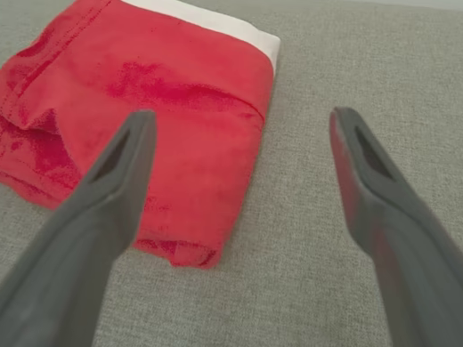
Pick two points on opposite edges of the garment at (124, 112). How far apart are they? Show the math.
Actual size ≈ 15.6 cm
Edges: (0, 68), (255, 160)
Apparent size = √((255 - 0)² + (160 - 68)²) = 271 px
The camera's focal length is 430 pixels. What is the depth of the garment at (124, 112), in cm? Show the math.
Depth = focal length × actual size / apparent size = 430 × 15.6 / 271 = 24.8 cm
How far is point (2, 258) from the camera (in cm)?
22.8
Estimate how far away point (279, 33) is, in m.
0.371
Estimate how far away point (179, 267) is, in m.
0.219
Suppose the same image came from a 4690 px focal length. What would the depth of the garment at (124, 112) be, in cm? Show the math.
Depth = focal length × actual size / apparent size = 4690 × 15.6 / 271 = 270.0 cm
